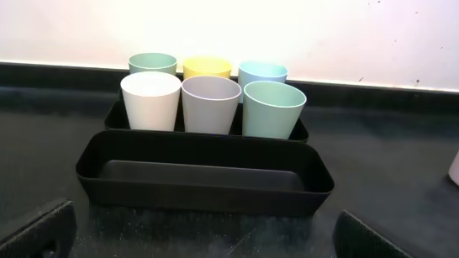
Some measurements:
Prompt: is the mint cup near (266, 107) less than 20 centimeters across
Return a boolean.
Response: True

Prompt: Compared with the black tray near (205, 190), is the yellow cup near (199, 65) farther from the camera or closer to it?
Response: Farther

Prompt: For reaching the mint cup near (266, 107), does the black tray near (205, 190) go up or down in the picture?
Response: Up

